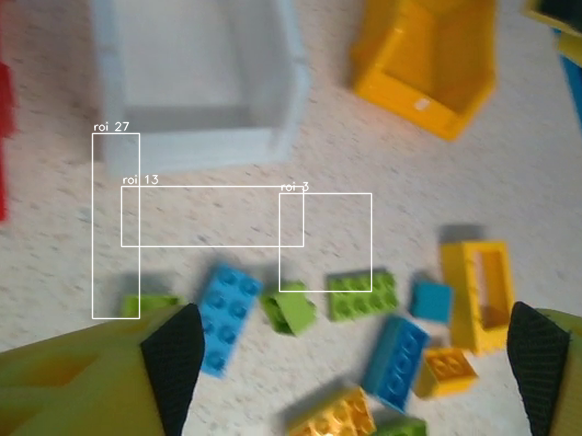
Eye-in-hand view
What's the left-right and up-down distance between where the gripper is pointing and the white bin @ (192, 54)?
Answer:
left 12.6 centimeters, up 0.7 centimeters
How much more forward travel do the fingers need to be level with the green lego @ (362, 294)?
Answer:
around 19.5 centimeters
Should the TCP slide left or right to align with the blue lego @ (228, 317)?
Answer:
left
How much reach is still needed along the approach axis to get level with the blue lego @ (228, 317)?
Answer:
around 13.2 centimeters
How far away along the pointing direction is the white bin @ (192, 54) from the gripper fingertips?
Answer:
around 25.7 centimeters
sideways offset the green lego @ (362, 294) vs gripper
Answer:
right 0.4 centimeters
